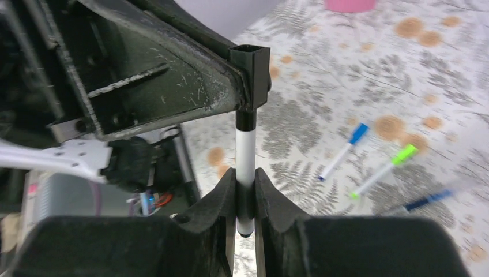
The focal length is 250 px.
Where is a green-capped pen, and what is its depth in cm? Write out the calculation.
Location: (410, 150)
Edge pixels: (353, 197), (414, 146)
Size in the image = √((414 - 353)² + (197 - 146)²) = 80 px
Actual size ≈ 10.6 cm
Distance from the camera = focal length × actual size / size in the image = 250 × 10.6 / 80 = 33.1 cm
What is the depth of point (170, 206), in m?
0.492
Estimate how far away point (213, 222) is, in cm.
6.8
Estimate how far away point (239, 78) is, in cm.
9.1
